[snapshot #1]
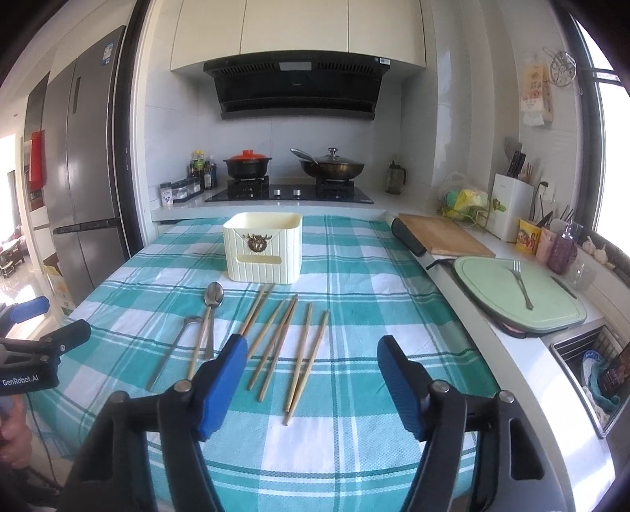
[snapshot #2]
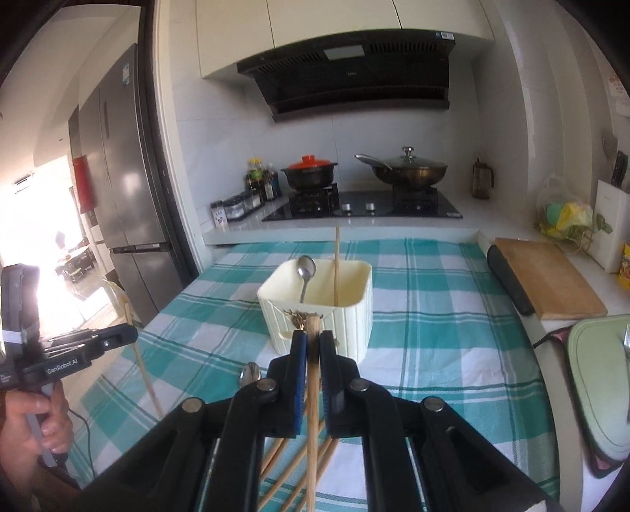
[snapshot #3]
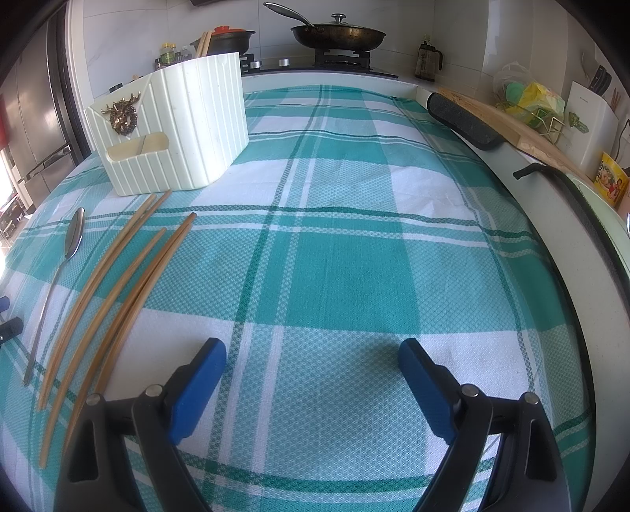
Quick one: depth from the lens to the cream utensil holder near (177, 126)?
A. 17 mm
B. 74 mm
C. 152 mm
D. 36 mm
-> C.
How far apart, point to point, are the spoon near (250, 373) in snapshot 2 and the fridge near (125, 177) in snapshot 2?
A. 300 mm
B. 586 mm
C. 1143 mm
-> C.
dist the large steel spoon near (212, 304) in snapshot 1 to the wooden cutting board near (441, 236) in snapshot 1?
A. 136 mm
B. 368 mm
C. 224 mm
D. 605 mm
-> D.
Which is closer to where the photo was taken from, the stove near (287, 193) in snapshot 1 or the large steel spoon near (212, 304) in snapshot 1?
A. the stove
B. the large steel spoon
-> B.
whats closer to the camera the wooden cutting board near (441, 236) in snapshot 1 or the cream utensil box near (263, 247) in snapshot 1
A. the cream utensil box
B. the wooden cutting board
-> A.
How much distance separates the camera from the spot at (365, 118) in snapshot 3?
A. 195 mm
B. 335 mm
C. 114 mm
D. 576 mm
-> B.
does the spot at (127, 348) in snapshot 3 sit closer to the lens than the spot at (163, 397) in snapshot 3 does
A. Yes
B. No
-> B.
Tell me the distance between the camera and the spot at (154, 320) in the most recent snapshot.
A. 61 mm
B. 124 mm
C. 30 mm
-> B.
